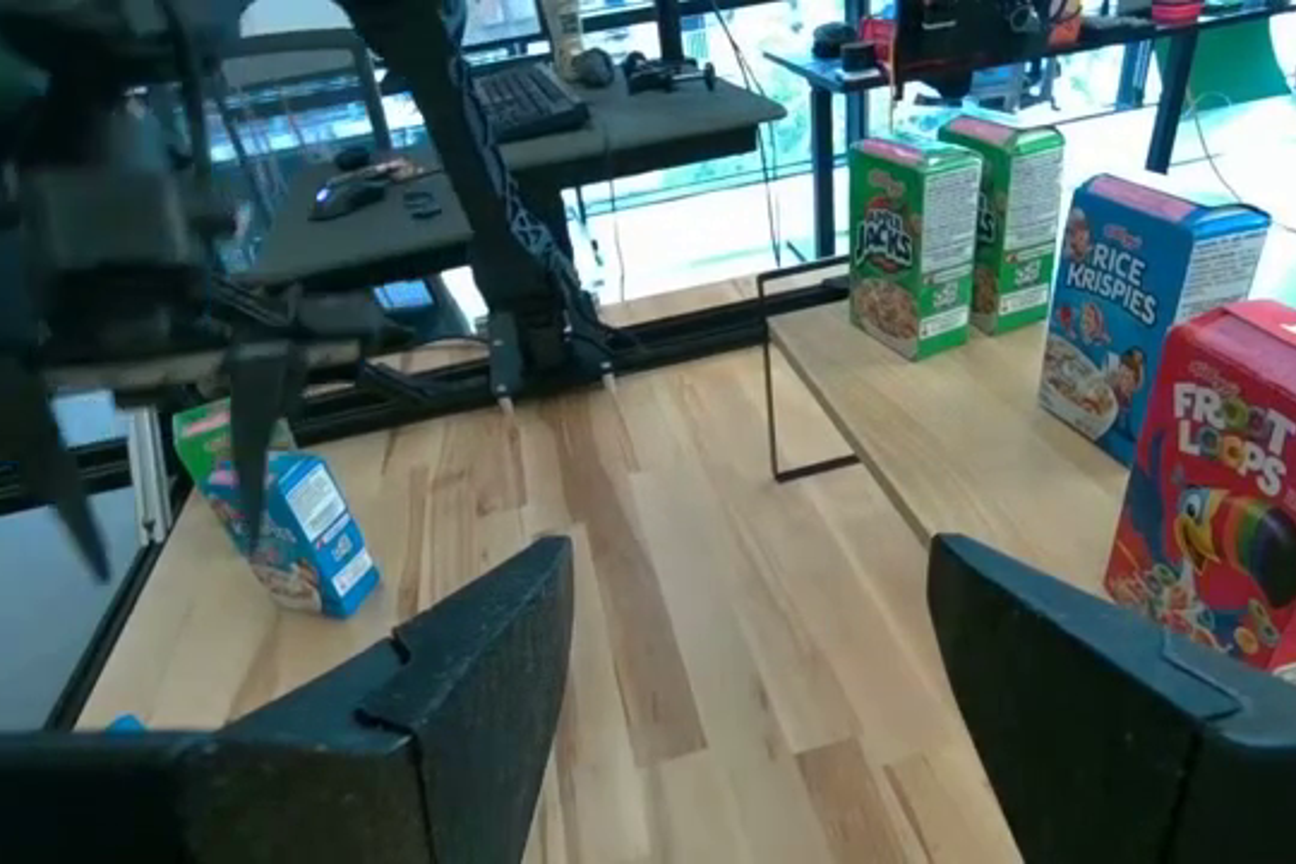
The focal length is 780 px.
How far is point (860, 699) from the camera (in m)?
0.464
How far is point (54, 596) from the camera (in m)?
0.631
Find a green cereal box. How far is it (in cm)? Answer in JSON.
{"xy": [915, 183], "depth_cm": 43.1}
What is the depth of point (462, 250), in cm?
109.4
